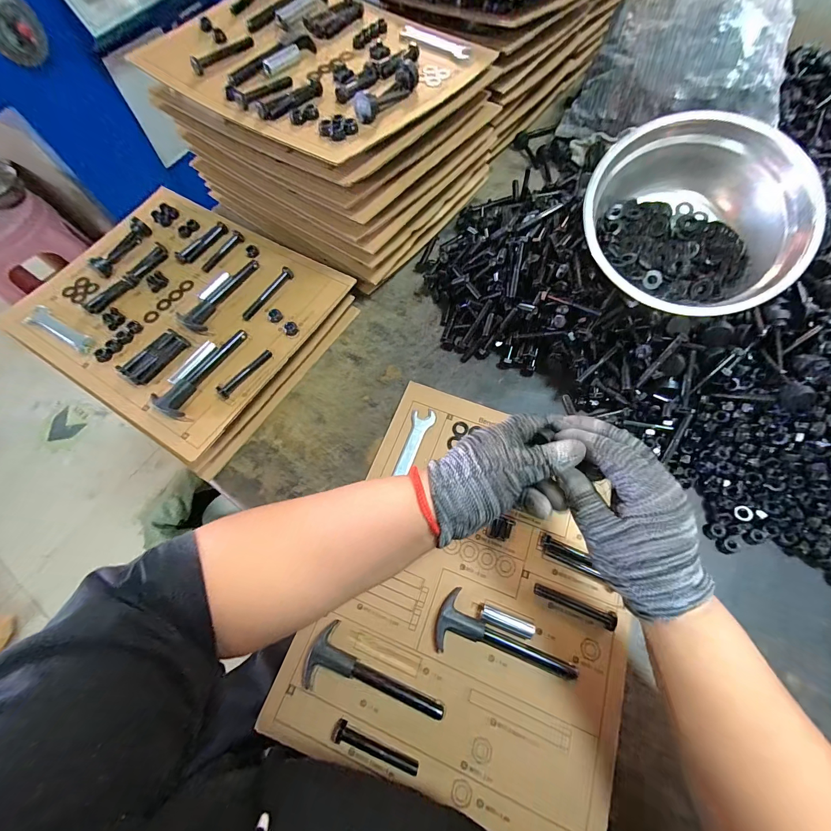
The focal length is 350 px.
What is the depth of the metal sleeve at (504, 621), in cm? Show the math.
Endpoints: (479, 611), (535, 634)
True size ≈ 6.0 cm
Apparent size = √((535 - 479)² + (634 - 611)²) = 61 px
Distance from the camera = focal length × true size / apparent size = 350 × 6.0 / 61 = 34.4 cm
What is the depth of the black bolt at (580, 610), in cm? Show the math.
Endpoints: (534, 584), (617, 624)
True size ≈ 9.1 cm
Apparent size = √((617 - 534)² + (624 - 584)²) = 92 px
Distance from the camera = focal length × true size / apparent size = 350 × 9.1 / 92 = 34.6 cm
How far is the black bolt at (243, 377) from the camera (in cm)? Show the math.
Endpoints: (219, 395), (272, 354)
True size ≈ 7.9 cm
Apparent size = √((272 - 219)² + (395 - 354)²) = 67 px
Distance from the camera = focal length × true size / apparent size = 350 × 7.9 / 67 = 41.3 cm
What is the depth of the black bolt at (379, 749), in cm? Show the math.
Endpoints: (334, 729), (418, 770)
True size ≈ 8.1 cm
Apparent size = √((418 - 334)² + (770 - 729)²) = 93 px
Distance from the camera = focal length × true size / apparent size = 350 × 8.1 / 93 = 30.5 cm
